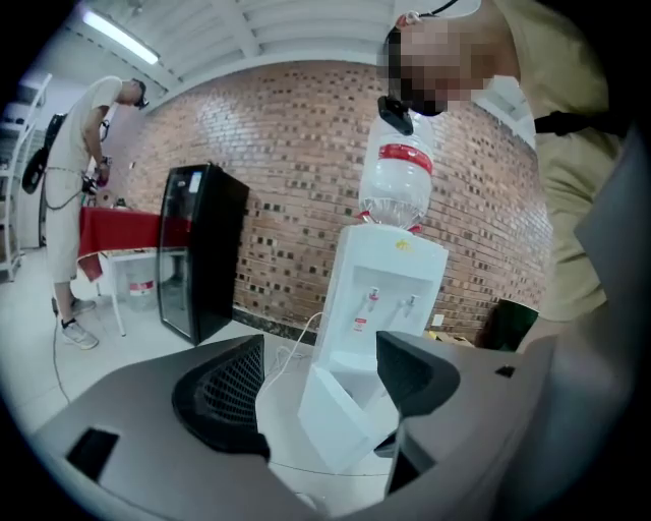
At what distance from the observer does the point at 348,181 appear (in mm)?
931

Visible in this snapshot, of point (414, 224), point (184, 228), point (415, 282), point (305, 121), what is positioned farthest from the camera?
point (305, 121)

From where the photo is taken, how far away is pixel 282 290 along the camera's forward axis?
1.077 m

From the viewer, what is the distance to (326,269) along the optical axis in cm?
102.1

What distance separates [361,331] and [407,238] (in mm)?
296

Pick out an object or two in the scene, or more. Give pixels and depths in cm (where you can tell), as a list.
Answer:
- person (65, 219)
- dispenser (381, 294): 39.8 cm
- bottle (397, 189): 40.2 cm
- black fridge (198, 261): 70.1 cm

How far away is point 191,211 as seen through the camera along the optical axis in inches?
24.37

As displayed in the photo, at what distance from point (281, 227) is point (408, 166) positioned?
0.837 meters

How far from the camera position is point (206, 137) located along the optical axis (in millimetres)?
979

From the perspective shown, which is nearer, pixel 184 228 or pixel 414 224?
pixel 414 224

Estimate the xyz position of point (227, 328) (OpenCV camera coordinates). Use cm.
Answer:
(-78.5, 55.9, 106.0)

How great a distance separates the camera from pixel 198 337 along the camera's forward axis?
2.500ft

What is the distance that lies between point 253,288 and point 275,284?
18.8 centimetres

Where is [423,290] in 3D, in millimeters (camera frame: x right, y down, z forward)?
(280, 89, 386)

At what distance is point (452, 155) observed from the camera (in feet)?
2.690

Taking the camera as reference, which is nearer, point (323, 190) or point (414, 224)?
point (414, 224)

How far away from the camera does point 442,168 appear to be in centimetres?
84.5

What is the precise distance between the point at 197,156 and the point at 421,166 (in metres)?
1.723
